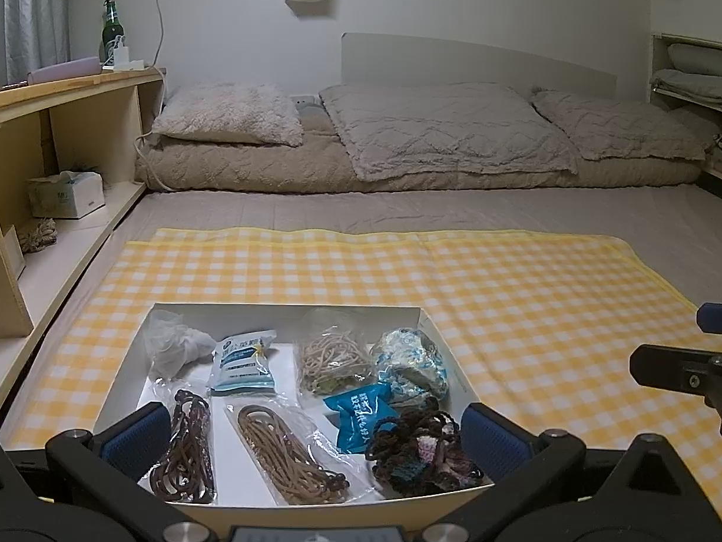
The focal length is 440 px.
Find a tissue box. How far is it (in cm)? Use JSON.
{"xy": [67, 195], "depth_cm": 77.7}
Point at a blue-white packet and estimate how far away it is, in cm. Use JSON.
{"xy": [242, 364], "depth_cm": 44.2}
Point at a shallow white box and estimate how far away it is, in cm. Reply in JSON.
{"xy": [258, 313], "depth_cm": 49.9}
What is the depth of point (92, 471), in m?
0.07
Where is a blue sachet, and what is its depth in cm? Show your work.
Location: (357, 413)
Opposite edges: (337, 427), (394, 410)
Span in the image = sqrt((394 - 337)^2 + (427 - 410)^2) = 59 px
Real span ≈ 5.4 cm
Depth = focal length * real span / span in the image = 440 * 5.4 / 59 = 40.3 cm
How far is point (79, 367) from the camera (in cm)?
44.0
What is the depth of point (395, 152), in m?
1.06
